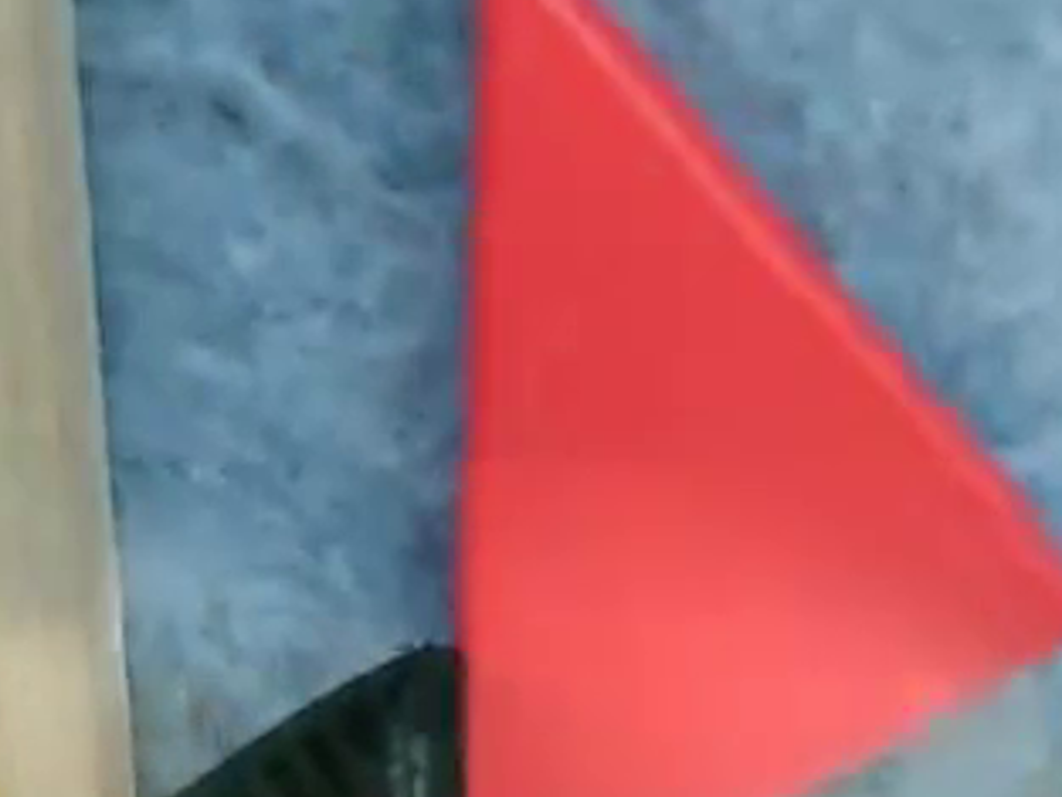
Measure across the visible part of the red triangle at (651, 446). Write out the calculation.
Actual span ≈ 3.5 cm
Edges: (470, 440), (985, 458)
Span in pixels = √((985 - 470)² + (458 - 440)²) = 515 px
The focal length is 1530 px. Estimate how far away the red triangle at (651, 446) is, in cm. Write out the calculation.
Depth = focal length × actual span / span in pixels = 1530 × 3.5 / 515 = 10.4 cm
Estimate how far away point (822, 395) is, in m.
0.10
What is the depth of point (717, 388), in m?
0.10
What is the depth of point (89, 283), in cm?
10.6
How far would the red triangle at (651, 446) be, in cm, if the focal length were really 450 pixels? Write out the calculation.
Depth = focal length × actual span / span in pixels = 450 × 3.5 / 515 = 3.1 cm
